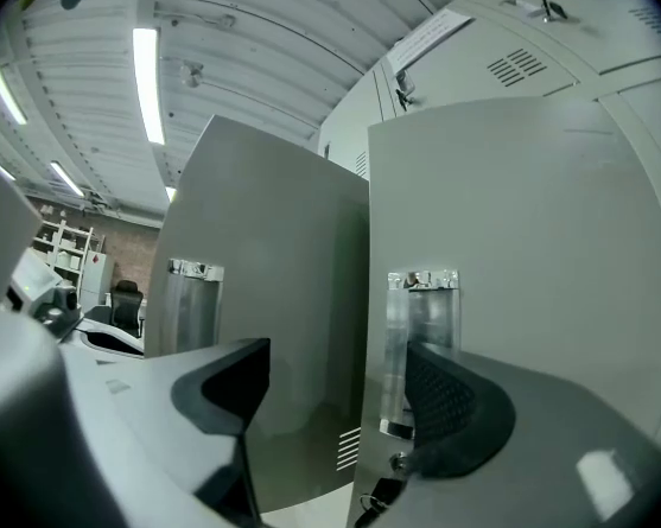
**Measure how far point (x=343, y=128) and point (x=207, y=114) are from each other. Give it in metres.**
1.937

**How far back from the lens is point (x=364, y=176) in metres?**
0.316

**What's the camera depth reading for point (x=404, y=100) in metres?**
0.224

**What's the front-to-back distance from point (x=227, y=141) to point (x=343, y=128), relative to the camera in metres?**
0.302

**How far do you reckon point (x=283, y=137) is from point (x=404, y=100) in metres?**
1.964

